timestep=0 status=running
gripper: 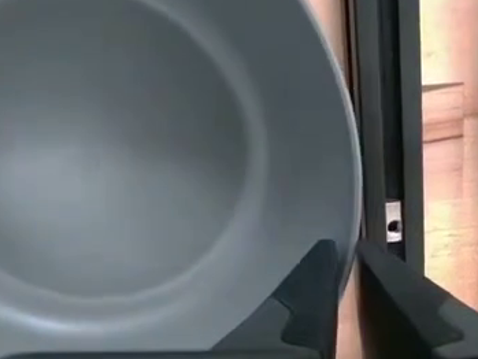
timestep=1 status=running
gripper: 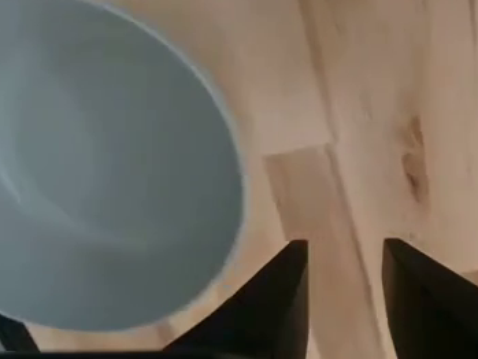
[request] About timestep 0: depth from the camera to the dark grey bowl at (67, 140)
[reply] The depth is 15.3 cm.
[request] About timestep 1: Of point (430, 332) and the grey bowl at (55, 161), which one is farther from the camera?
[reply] I'd go with the grey bowl at (55, 161).
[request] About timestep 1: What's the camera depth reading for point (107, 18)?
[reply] Around 23.0 cm.
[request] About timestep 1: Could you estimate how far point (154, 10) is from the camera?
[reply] The camera is 22.5 cm from point (154, 10).
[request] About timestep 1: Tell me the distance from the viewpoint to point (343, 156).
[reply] 23.8 cm.
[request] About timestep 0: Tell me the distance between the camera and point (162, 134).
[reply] It's 15.0 cm away.
